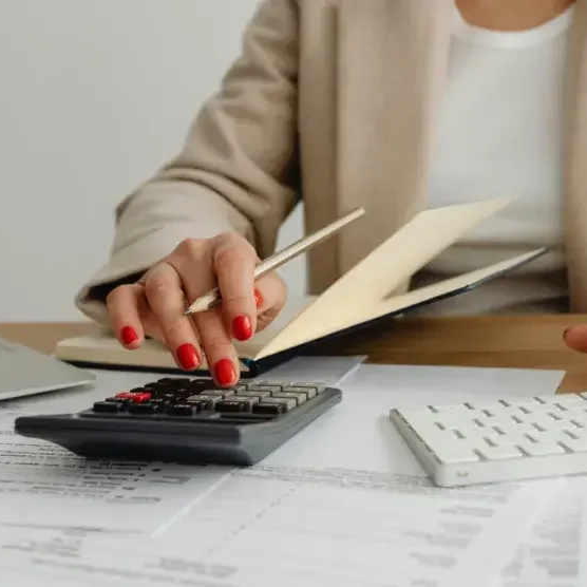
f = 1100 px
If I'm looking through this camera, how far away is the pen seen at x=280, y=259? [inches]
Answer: About 23.6in.
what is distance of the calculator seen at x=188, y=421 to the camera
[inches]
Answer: About 17.8in.
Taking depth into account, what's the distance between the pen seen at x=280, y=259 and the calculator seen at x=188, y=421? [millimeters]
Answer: About 163mm.
